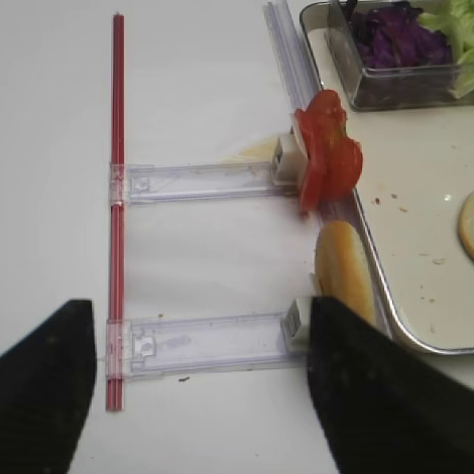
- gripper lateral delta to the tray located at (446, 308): 0.175 m right.
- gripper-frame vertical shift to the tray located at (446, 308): 0.117 m down.
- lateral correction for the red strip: Left.
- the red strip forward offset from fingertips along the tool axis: 0.222 m.
